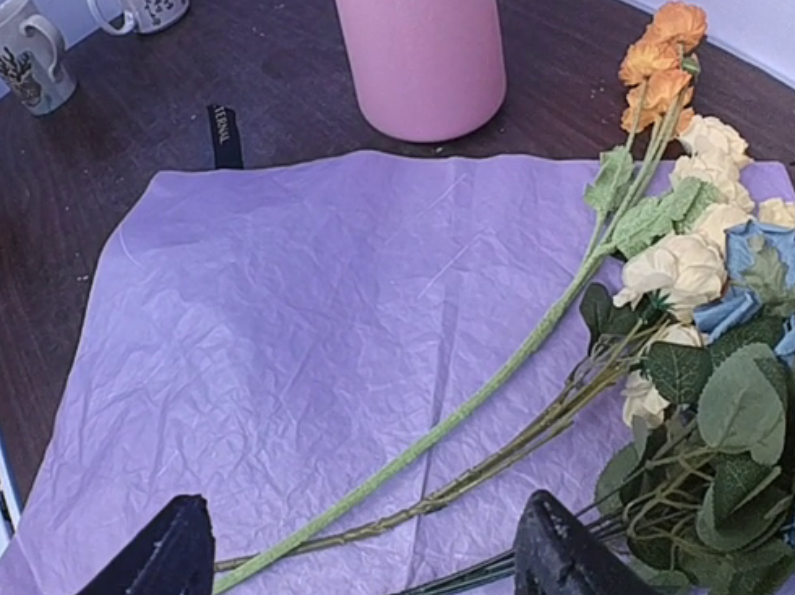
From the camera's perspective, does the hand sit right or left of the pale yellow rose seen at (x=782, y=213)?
left
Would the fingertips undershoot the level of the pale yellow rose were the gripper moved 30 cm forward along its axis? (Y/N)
N
